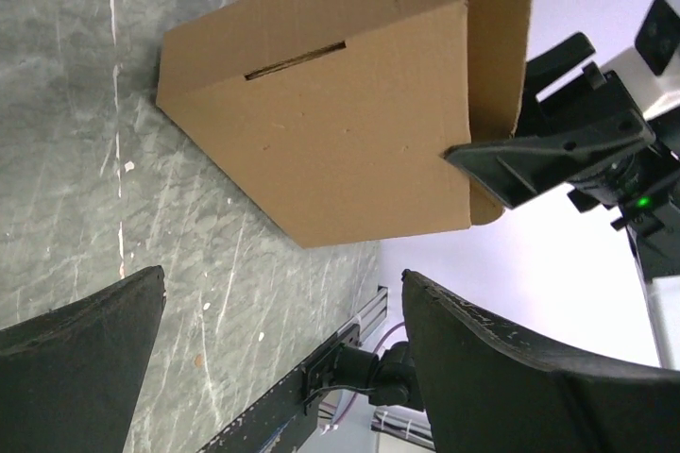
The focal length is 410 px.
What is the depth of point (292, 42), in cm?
23.2
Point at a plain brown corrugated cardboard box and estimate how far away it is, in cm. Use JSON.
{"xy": [325, 92], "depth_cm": 25.4}
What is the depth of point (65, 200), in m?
0.23
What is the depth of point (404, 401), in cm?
54.1
